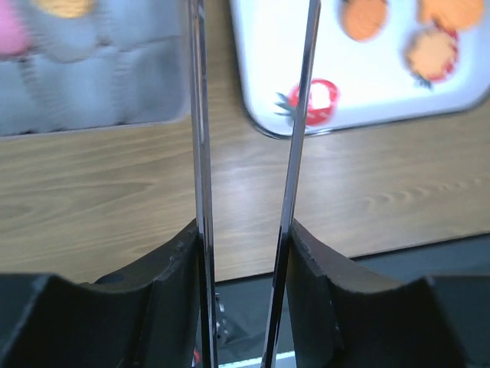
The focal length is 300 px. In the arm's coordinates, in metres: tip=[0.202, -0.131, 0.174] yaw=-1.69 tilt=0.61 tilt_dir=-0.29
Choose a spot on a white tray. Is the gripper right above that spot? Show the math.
White tray: pixel (378, 91)
Where the gripper would land: (226, 159)
Gap right in the picture ≈ 0.155 m
Gap up in the picture ≈ 0.065 m
Picture right, in the arm's axes = (cos(yaw), sin(yaw)) = (cos(-1.69), sin(-1.69)) = (-0.119, -0.993)
Picture up, in the arm's axes = (-sin(yaw), cos(yaw)) = (0.993, -0.119)
Move = gap right × picture right + gap up × picture up = 0.155 × (-0.119, -0.993) + 0.065 × (0.993, -0.119) = (0.046, -0.162) m
Target = tip + move = (0.202, -0.131) + (0.046, -0.162) = (0.248, -0.293) m
Length of the move = √(0.046² + (-0.162)²) = 0.168 m
Lined up (within 0.02 m)? 0.168 ≥ 0.02, so no
